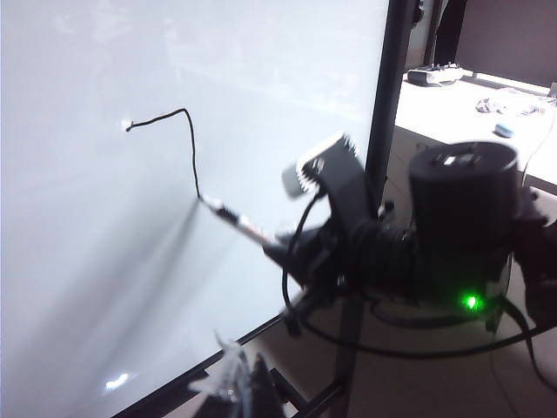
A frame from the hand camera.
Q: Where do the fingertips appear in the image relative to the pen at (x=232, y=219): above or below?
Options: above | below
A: below
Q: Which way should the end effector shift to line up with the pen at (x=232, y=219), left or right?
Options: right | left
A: left
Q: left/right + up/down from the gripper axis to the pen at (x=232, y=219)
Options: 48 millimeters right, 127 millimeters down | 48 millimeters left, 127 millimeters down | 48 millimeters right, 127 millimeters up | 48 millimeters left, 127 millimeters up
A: 48 millimeters left, 127 millimeters down
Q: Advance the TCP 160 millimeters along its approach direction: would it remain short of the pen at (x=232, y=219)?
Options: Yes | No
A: Yes
